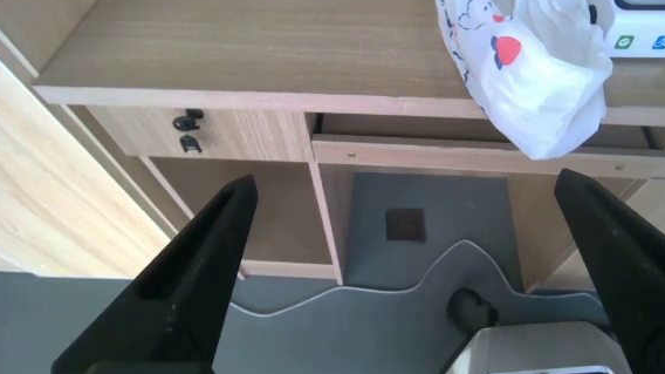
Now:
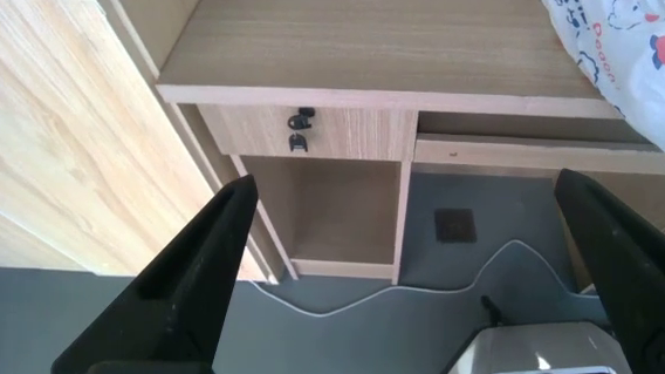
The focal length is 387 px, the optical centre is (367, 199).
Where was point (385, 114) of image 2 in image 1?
[273, 115]
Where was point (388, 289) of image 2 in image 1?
[333, 289]
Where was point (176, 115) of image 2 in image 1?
[68, 116]
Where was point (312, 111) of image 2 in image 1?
[200, 113]
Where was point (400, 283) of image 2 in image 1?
[346, 283]
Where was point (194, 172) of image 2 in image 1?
[101, 173]
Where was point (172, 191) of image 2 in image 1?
[86, 192]
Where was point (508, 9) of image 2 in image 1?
[403, 10]
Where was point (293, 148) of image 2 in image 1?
[186, 149]
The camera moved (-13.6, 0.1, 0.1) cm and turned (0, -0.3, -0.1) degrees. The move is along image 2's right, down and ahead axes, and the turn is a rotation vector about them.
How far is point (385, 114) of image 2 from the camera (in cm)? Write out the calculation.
Same point in image 1: (273, 115)
Lens distortion: small
Corrected for the turn = (273, 115) rotated by (0, 0.3, 0.1) degrees = (275, 115)
Parallax in x = 275 − 385 = -110 px
Pixels from centre = 275 − 367 = -92 px
Depth = (focal length × move right − pixels from centre × move ahead) / parallax = (387 × (-13.6) − (-92) × 0.1) / (-110) = (-5263.2 − (-9.2)) / (-110) = -5254 / (-110) = 47.8 cm
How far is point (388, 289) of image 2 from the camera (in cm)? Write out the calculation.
Same point in image 1: (333, 289)
Lens distortion: small
Corrected for the turn = (333, 289) rotated by (0, 0.3, 0.1) degrees = (335, 289)
Parallax in x = 335 − 388 = -53 px
Pixels from centre = 335 − 367 = -32 px
Depth = (focal length × move right − pixels from centre × move ahead) / parallax = (387 × (-13.6) − (-32) × 0.1) / (-53) = (-5263.2 − (-3.2)) / (-53) = -5260 / (-53) = 99.2 cm
